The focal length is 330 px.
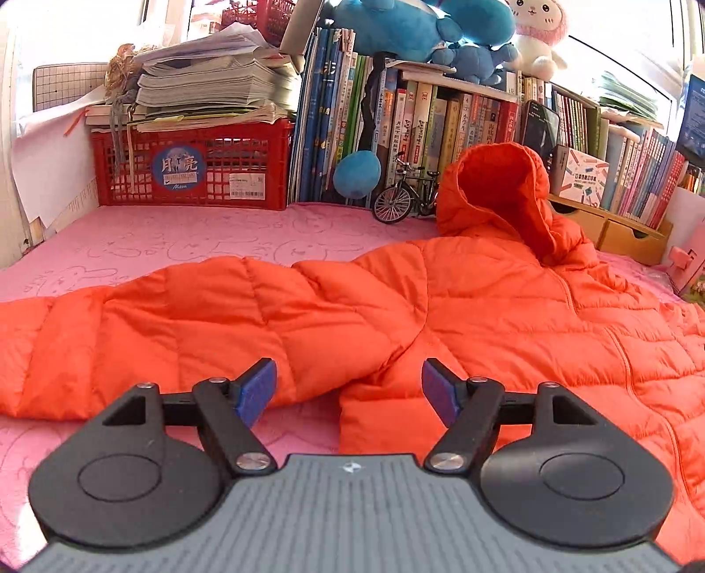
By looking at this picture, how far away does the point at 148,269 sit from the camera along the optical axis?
0.986 feet

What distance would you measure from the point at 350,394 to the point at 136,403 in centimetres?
12.2

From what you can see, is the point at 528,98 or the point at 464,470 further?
the point at 528,98

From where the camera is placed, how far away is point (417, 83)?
0.45 metres

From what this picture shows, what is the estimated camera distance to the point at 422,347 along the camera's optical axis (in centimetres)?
21.2

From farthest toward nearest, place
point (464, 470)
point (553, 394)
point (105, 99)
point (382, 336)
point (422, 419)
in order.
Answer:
point (105, 99) → point (382, 336) → point (422, 419) → point (553, 394) → point (464, 470)

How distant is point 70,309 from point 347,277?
0.23 m

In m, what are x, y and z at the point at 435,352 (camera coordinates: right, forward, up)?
(0.054, 0.207, -0.044)

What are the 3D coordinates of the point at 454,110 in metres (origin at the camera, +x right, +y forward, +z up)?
(0.174, 0.481, 0.295)

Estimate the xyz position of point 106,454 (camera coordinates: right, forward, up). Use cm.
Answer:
(-5.3, 4.9, -3.7)

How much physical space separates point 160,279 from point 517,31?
0.72 meters

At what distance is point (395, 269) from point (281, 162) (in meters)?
0.28

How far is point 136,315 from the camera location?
196 mm

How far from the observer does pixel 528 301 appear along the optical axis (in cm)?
26.3

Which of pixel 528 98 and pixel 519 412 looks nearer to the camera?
pixel 519 412

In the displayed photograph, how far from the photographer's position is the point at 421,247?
12.61 inches

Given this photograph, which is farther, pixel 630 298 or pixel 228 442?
pixel 630 298

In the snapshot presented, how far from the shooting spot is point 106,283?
0.27 meters

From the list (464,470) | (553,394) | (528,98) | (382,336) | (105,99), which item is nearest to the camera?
(464,470)

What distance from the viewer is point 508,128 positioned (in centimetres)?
45.0

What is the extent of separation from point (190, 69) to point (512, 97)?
50.9 cm

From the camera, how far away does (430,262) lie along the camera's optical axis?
0.986 feet

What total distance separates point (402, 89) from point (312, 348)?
0.45 m
